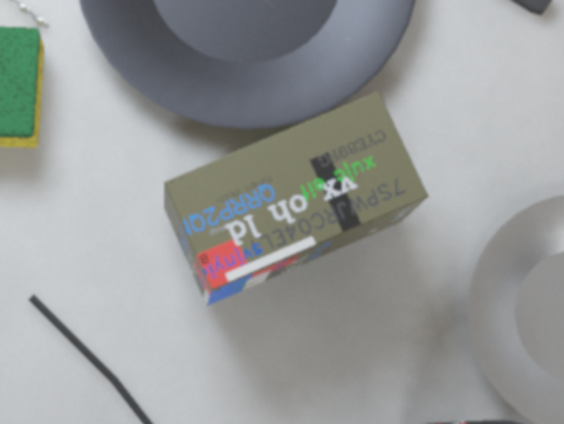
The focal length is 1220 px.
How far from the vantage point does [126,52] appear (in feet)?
2.409

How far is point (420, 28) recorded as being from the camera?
770mm

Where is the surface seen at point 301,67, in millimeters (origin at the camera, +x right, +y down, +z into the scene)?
(12, -88, 750)

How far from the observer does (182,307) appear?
0.726 metres

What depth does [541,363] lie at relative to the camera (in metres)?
0.735

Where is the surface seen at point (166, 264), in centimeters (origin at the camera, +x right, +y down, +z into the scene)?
(-6.9, 3.1, 72.9)

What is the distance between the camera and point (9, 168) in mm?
731

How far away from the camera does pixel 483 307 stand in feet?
2.383

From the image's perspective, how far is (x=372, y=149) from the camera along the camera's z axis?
2.190ft

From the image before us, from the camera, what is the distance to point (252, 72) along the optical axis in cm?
74.8

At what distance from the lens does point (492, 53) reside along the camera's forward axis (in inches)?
30.36
